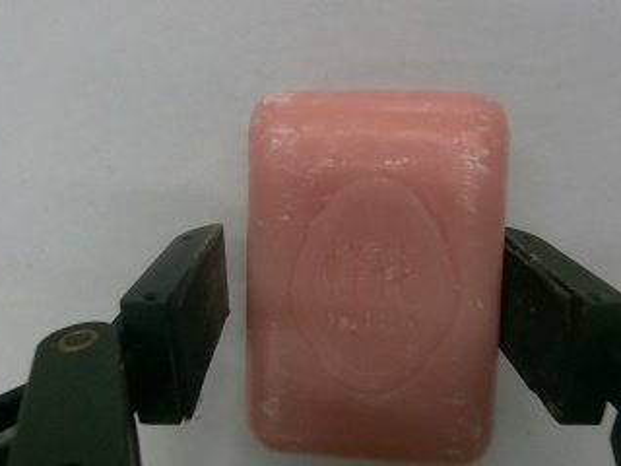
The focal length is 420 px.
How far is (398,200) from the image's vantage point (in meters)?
0.078

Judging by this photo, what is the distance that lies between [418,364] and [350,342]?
1.4 centimetres

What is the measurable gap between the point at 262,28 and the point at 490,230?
73 mm

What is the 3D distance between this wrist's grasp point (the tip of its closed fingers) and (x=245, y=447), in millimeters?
59

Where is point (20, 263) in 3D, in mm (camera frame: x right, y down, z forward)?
(-80, 8, 117)

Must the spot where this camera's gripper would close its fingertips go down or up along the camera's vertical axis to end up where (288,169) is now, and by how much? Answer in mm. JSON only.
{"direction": "up", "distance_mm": 18}

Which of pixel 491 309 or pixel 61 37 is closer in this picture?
pixel 491 309

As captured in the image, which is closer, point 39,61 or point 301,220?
point 301,220

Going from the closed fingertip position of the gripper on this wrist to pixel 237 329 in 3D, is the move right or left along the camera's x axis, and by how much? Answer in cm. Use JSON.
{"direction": "left", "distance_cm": 3.0}

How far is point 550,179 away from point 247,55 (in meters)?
0.081

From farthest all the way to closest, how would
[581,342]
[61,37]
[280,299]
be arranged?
[61,37] → [280,299] → [581,342]

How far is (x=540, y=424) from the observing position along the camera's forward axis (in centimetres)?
10.4

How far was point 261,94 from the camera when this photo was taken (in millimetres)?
106

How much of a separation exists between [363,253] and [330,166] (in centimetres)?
1.8

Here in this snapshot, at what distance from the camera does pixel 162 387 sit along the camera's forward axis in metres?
0.067

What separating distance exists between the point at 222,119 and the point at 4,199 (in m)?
0.065

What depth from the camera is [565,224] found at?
101 mm

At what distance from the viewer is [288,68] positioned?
10.5cm

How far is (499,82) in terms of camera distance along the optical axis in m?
0.100

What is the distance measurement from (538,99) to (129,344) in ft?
0.334

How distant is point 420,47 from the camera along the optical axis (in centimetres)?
10.1

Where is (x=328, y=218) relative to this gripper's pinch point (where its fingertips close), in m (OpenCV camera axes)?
(-0.008, -0.009, -0.032)

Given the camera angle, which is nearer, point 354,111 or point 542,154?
point 354,111

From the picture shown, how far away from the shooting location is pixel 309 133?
7.9 centimetres

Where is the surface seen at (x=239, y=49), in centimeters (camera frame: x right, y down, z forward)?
(-1.8, -4.6, 10.6)

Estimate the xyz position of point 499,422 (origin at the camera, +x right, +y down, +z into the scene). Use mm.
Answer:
(48, 48, 105)

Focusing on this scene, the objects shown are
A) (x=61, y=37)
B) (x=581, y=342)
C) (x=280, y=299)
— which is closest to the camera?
(x=581, y=342)
